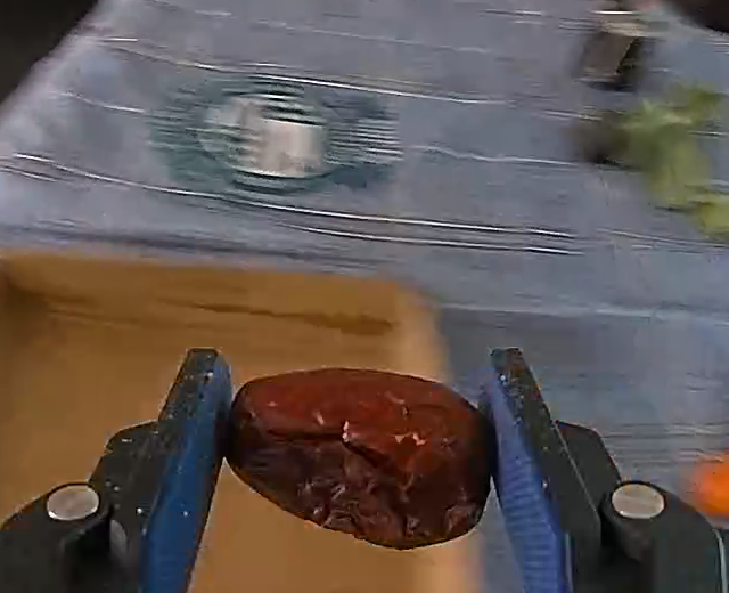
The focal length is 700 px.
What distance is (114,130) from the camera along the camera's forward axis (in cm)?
41.4

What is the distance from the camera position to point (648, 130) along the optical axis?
19.36 inches

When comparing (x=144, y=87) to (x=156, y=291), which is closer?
(x=156, y=291)

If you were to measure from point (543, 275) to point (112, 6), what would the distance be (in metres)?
0.402

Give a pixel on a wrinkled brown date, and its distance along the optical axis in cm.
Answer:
(360, 457), 10.9 cm

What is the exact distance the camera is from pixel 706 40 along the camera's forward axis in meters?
0.652

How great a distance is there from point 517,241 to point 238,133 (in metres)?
0.189

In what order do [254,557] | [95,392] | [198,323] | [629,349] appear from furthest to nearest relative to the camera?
[629,349] → [198,323] → [95,392] → [254,557]

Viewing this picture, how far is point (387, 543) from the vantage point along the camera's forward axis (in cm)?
11.3

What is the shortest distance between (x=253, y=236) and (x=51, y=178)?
0.410 ft

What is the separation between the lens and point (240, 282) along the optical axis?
31.8 centimetres

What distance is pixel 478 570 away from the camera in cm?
27.6

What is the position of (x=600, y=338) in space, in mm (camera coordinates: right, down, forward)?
(125, 25, 359)

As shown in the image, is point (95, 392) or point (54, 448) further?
point (95, 392)

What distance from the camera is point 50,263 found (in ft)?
0.992

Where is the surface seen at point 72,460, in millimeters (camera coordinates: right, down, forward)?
(-120, 72, 271)

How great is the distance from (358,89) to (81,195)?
22.0cm

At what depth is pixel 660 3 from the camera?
4.004ft
